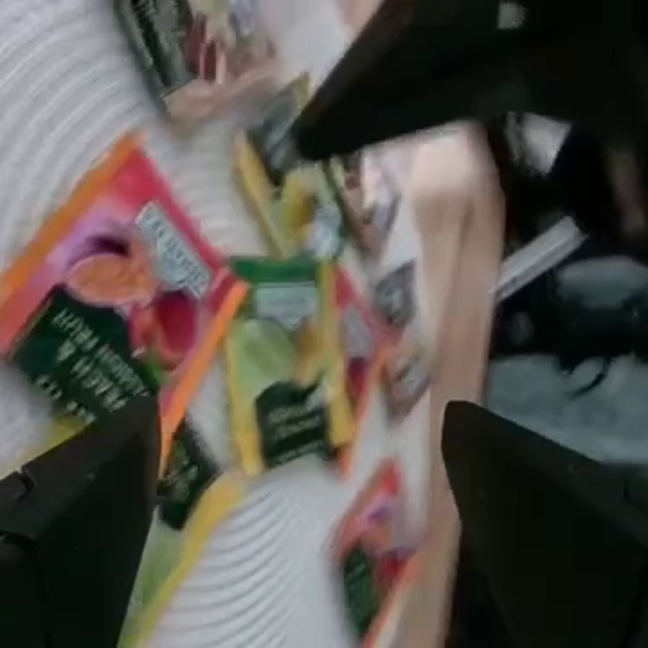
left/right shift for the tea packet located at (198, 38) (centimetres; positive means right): -3.2
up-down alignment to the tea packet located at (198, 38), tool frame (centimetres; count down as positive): -8.0
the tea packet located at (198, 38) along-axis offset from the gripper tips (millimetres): 118
